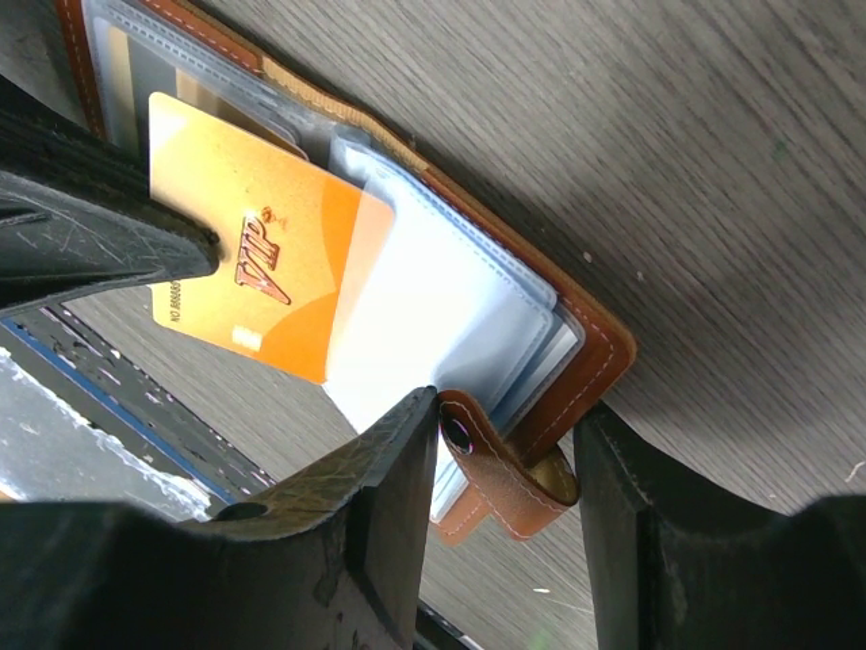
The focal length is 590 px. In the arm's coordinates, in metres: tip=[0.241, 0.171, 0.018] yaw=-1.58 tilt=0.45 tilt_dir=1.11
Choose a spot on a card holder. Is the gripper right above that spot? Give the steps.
Card holder: pixel (524, 488)
Going straight down, the gripper lands at: (503, 403)
Error right in the picture ≈ 0.015 m
Error up in the picture ≈ 0.001 m
Picture right, in the arm's axes = (cos(yaw), sin(yaw)) = (cos(-1.58), sin(-1.58)) = (-0.009, -1.000)
Picture up, in the arm's axes = (-sin(yaw), cos(yaw)) = (1.000, -0.009)
Move = error right × picture right + error up × picture up = 0.015 × (-0.009, -1.000) + 0.001 × (1.000, -0.009) = (0.001, -0.015) m
New position = tip + move = (0.241, 0.171) + (0.001, -0.015) = (0.242, 0.156) m
Length of the move = √(0.001² + (-0.015)²) = 0.015 m
Lined up (within 0.02 m)? 0.015 < 0.02, so yes
